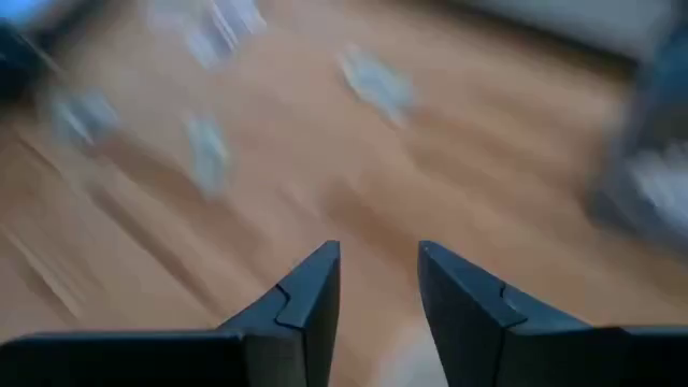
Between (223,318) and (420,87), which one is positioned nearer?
(223,318)

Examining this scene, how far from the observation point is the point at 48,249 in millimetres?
379

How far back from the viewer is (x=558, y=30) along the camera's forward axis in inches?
13.81

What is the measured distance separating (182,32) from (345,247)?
1.270ft

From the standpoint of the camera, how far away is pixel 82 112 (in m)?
0.452

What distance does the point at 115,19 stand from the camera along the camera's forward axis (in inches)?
20.27

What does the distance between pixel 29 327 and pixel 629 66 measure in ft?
2.116

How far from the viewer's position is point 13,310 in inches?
14.10

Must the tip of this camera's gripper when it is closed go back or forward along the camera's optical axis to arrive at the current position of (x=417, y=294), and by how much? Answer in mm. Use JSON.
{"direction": "forward", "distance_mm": 187}

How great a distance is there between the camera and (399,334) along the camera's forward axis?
286 mm

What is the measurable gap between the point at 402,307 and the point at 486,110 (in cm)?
21.0

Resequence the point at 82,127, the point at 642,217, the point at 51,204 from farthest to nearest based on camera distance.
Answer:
the point at 82,127 > the point at 51,204 > the point at 642,217

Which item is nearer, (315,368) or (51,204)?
(315,368)

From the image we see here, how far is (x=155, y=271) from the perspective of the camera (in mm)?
347

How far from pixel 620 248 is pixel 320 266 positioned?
301 millimetres

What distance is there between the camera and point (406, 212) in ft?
1.067

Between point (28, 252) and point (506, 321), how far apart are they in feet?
1.646

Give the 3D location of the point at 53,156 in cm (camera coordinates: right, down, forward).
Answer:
(-37.0, -4.7, 43.1)

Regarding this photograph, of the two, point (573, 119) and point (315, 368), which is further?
point (573, 119)

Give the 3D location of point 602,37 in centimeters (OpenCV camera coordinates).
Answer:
(24.9, -15.5, 34.2)

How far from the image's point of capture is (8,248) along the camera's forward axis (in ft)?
1.276

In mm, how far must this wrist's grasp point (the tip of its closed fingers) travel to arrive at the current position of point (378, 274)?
206

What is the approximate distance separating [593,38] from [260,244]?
384 millimetres

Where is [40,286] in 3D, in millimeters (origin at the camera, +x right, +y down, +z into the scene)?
(-326, 97, 364)

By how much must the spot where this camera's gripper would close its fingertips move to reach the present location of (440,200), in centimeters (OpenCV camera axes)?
(7.3, -1.3, 21.4)

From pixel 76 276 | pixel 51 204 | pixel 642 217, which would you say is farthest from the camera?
pixel 51 204

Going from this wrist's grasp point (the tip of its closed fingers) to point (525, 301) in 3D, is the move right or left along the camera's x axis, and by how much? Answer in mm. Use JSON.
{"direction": "right", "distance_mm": 24}
